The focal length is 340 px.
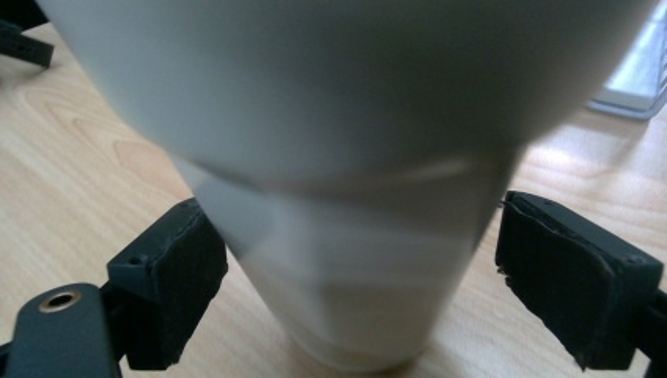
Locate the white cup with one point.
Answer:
[346, 259]

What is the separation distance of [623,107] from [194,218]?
0.253 metres

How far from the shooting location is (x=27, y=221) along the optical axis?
0.198 meters

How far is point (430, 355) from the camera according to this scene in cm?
12.8

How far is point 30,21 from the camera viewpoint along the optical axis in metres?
0.474

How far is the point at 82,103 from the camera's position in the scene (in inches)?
11.24

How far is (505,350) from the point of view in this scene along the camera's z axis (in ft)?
0.414

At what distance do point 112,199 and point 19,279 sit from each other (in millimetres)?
57

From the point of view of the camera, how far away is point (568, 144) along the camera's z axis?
19.7cm

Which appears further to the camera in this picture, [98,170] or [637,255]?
[98,170]

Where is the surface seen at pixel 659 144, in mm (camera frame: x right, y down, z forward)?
(183, -25, 190)

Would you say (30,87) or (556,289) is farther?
(30,87)

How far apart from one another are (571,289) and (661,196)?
0.489 feet

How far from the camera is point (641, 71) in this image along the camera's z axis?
214 millimetres

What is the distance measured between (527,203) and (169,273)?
0.083 m

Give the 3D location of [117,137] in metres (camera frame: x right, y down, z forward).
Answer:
(-0.156, -0.037, 0.246)

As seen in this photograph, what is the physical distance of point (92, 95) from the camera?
294 mm

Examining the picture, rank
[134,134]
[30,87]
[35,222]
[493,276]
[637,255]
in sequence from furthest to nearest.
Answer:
[30,87] → [134,134] → [35,222] → [493,276] → [637,255]
